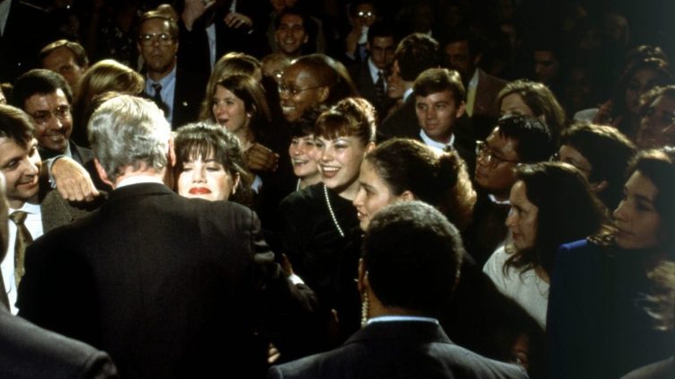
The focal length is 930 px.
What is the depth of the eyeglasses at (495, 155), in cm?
427.3
